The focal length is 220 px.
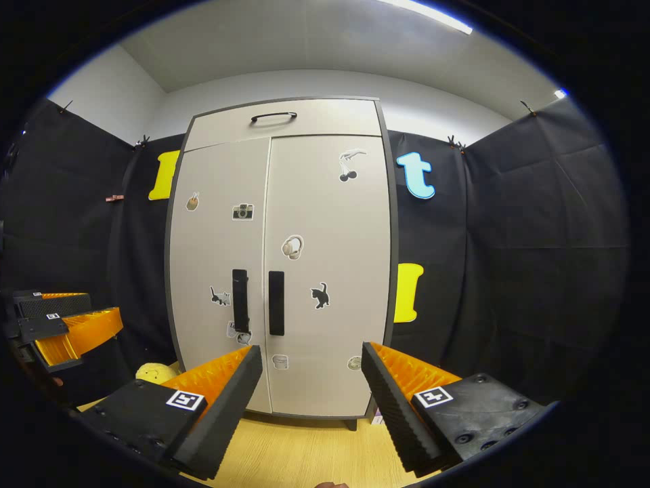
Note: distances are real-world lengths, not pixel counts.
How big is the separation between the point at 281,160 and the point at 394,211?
275 millimetres

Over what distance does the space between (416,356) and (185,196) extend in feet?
4.255

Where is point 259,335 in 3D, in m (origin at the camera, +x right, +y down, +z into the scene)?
(-0.139, 0.225, 0.420)

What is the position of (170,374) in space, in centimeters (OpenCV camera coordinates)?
(-55.4, 54.3, 50.2)

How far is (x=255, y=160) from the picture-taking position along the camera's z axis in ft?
1.463

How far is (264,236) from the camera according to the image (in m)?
0.435

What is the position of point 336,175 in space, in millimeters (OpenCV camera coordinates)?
(27, -166, 443)

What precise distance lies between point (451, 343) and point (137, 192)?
77.75 inches

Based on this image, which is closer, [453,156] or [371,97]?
[371,97]

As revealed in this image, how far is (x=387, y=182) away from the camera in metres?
0.443

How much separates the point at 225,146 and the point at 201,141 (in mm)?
84

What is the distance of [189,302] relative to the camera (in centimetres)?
42.5

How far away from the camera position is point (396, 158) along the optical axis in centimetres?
102.2

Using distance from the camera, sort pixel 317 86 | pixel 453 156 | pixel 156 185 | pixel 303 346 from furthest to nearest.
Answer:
pixel 317 86 > pixel 453 156 > pixel 156 185 > pixel 303 346

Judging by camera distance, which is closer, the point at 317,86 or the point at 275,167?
the point at 275,167

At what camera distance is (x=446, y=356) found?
96.6cm

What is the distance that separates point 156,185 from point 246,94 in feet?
3.463

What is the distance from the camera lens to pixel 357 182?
0.441 m

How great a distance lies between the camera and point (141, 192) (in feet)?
2.645

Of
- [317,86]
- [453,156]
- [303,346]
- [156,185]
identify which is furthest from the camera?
[317,86]

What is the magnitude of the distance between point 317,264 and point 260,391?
39.7 centimetres

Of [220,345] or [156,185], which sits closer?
[220,345]

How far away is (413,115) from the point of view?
1156 millimetres
